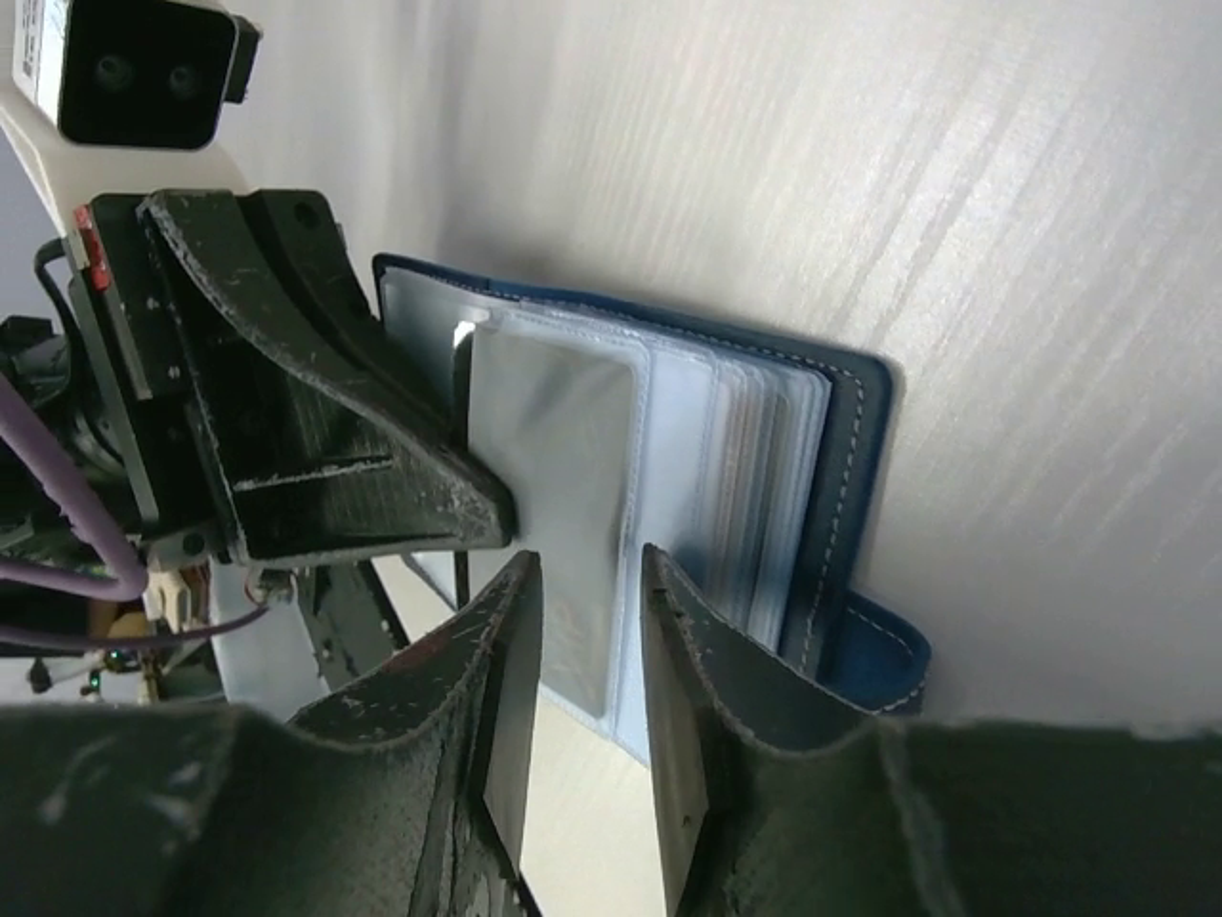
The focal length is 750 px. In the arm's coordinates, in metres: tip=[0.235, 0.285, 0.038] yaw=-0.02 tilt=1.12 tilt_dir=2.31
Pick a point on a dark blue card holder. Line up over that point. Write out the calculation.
Dark blue card holder: pixel (842, 640)
Spot straight below the gripper: (634, 557)
Error right in the picture: about 0.042 m
Error up in the picture: about -0.007 m
Picture right, in the arm's axes = (cos(yaw), sin(yaw)) = (cos(-0.02), sin(-0.02)) = (1.000, -0.020)
Picture up, in the arm's axes = (-sin(yaw), cos(yaw)) = (0.020, 1.000)
Move = error right * picture right + error up * picture up = 0.042 * (1.000, -0.020) + (-0.007) * (0.020, 1.000) = (0.042, -0.008) m
Goal = tip + move = (0.235, 0.285) + (0.042, -0.008) = (0.277, 0.277) m
Distance to move = sqrt(0.042^2 + (-0.008)^2) = 0.043 m
Lined up before the move (within 0.02 m)? 0.043 >= 0.02, so no
